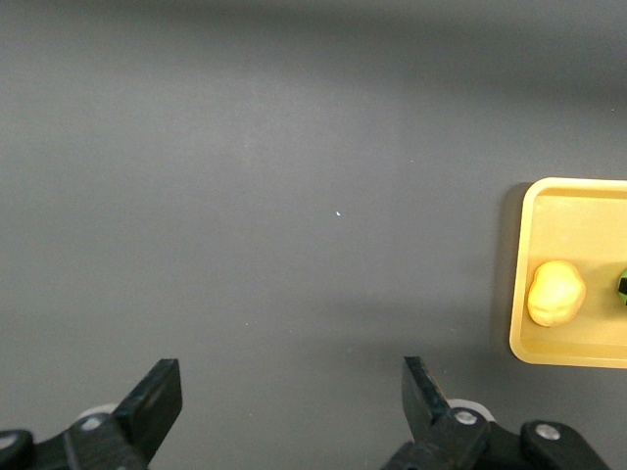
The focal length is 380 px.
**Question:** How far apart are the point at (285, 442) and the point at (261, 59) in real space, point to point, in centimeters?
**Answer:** Close to 57.5 centimeters.

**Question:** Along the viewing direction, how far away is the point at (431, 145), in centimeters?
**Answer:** Close to 53.9 centimeters.

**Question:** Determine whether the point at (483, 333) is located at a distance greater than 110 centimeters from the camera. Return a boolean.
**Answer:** false

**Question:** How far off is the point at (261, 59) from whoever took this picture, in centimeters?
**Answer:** About 53.4 centimeters from the camera.

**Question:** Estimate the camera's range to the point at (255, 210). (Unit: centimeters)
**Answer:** That's 55.5 centimeters.

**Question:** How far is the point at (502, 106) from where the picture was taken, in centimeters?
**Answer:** 53.1 centimeters from the camera.

